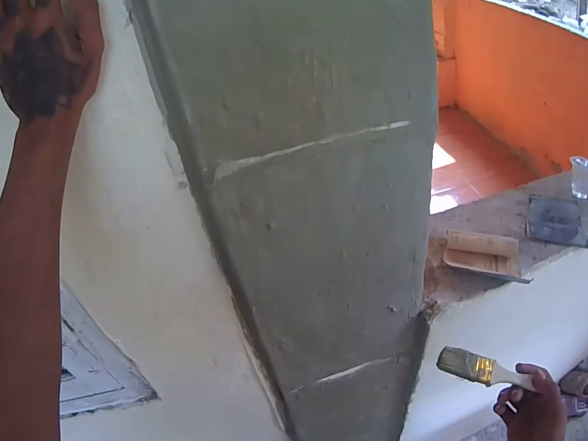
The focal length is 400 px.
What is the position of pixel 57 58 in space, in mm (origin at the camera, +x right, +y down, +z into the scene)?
(-179, -127, 243)

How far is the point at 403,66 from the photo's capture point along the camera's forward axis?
1.196 feet

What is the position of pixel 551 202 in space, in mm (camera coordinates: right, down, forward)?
(550, -45, 707)

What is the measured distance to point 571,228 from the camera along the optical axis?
683mm

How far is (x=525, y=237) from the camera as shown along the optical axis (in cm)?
69.4

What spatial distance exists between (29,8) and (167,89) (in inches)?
5.77

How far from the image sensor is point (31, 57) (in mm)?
237

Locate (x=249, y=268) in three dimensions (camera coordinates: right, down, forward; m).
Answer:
(-0.053, 0.057, 0.463)

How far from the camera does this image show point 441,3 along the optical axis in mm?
2966

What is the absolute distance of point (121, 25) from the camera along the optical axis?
0.924 ft

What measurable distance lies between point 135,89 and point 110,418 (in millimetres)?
635

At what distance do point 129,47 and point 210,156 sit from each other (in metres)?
0.130

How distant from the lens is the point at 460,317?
0.639 meters

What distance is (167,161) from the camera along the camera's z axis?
14.73 inches

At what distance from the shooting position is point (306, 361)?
24.67 inches
